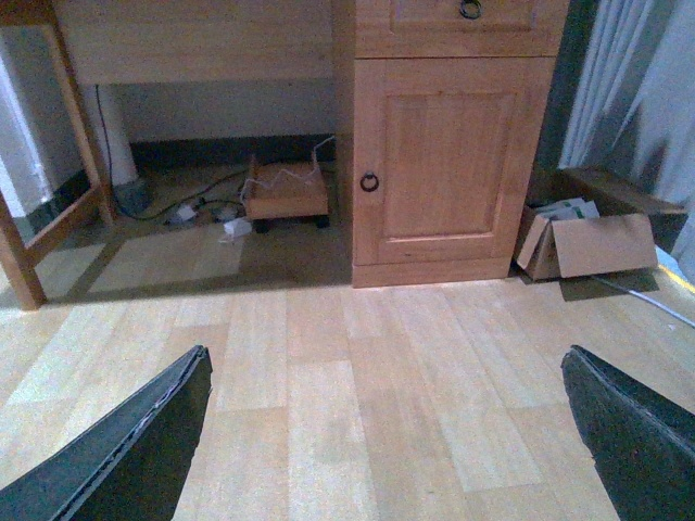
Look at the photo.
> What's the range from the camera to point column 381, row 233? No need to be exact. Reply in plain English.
1028 millimeters from the camera.
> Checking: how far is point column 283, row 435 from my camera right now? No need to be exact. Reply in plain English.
Maybe 721 millimeters.
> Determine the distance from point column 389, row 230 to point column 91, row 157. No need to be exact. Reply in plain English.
Best guess: 975 millimeters.
